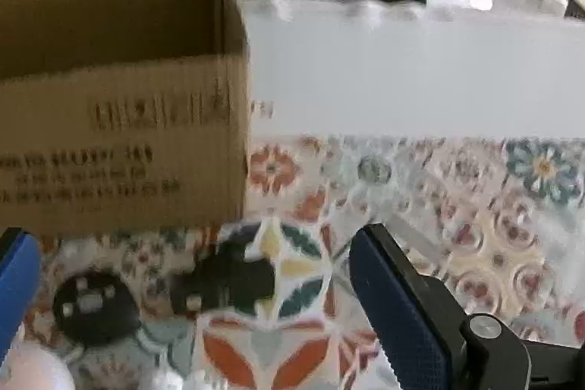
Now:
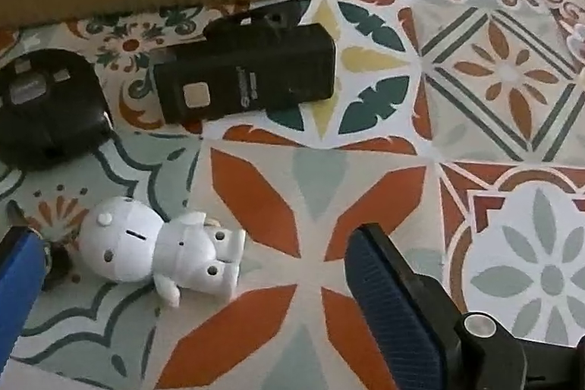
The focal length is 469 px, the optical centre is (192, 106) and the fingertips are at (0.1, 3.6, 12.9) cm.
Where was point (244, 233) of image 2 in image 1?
[226, 380]
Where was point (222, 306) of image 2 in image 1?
out of view
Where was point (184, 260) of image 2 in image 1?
out of view
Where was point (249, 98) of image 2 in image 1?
[224, 301]
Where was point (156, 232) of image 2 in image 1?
[181, 384]
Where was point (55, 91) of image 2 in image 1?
[107, 302]
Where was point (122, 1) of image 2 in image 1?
[133, 224]
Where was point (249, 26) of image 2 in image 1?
[223, 255]
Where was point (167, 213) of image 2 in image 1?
[183, 372]
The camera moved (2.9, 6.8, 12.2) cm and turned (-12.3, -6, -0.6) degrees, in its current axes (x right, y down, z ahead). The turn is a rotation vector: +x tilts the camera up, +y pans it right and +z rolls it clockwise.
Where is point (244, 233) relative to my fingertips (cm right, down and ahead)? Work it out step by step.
Same point in image 1: (226, 380)
Lens distortion: too large to triangulate
Estimated depth ≈ 14.1 cm
Right of the camera = (x − centre x) × depth / focal length = (244 − 192) × 14.1 / 469 = 1.6 cm
Down from the camera = (y − centre y) × depth / focal length = (233 − 106) × 14.1 / 469 = 3.8 cm
Offset = (right, down, depth) − fingertips = (1.6, 3.8, 14.1) − (0.1, 3.6, 12.9) = (1.5, 0.2, 1.2) cm
Would closing now pinch that exact spot? maybe
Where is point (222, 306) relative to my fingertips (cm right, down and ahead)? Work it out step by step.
Same point in image 1: out of view, so can't triangulate
Estimated depth ≈ 13.9 cm
Right of the camera ≈ 0.9 cm
Down from the camera ≈ 6.4 cm
Offset = (right, down, depth) − fingertips = (0.9, 6.4, 13.9) − (0.1, 3.6, 12.9) = (0.8, 2.8, 1.0) cm
Would closing now pinch that exact spot? no
